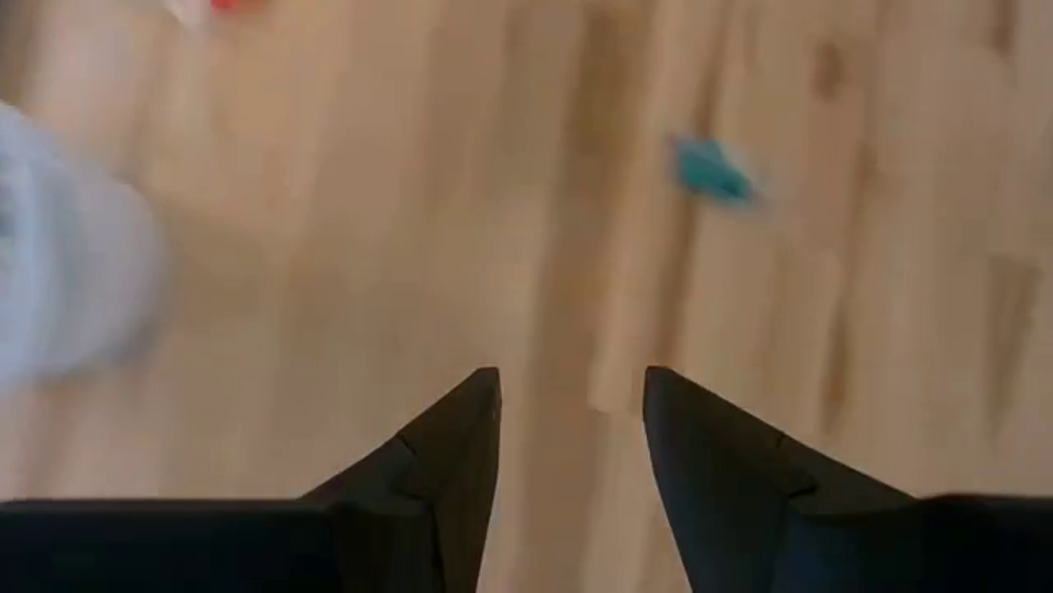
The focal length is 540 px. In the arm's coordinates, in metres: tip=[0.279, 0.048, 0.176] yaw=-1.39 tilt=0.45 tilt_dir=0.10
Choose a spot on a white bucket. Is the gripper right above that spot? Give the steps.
White bucket: at (83, 261)
Spot straight below the gripper: (537, 368)
Error right in the picture ~ -0.176 m
Error up in the picture ~ 0.044 m
Picture right, in the arm's axes = (cos(yaw), sin(yaw)) = (cos(-1.39), sin(-1.39)) = (0.180, -0.984)
Picture up, in the arm's axes = (-sin(yaw), cos(yaw)) = (0.984, 0.180)
Move = error right * picture right + error up * picture up = -0.176 * (0.180, -0.984) + 0.044 * (0.984, 0.180) = (0.012, 0.181) m
Target = tip + move = (0.279, 0.048) + (0.012, 0.181) = (0.291, 0.229) m
Length of the move = sqrt(0.012**2 + 0.181**2) = 0.181 m
Lined up (within 0.02 m)? 0.181 >= 0.02, so no
